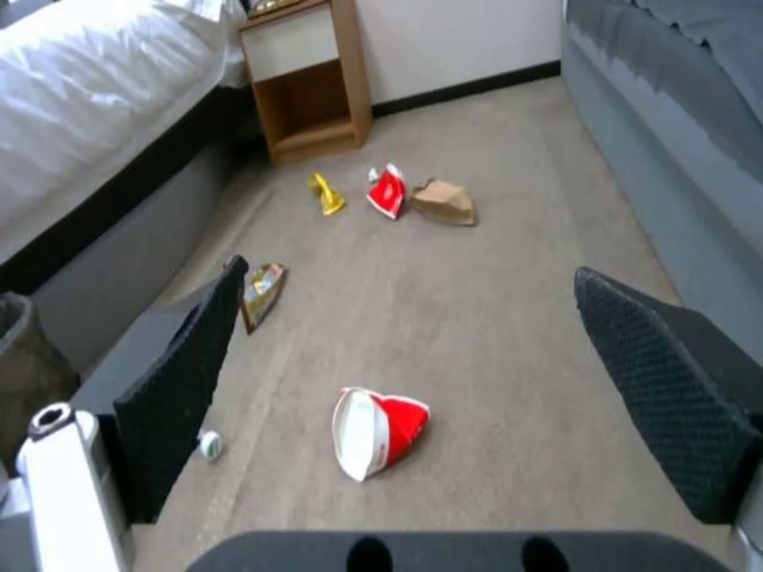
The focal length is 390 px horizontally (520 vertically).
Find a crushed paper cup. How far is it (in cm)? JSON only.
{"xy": [374, 427], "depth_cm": 52.7}
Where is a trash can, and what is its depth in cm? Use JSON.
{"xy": [38, 378], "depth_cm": 48.4}
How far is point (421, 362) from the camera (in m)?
0.677
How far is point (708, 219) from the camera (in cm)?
50.5
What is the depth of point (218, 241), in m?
1.234
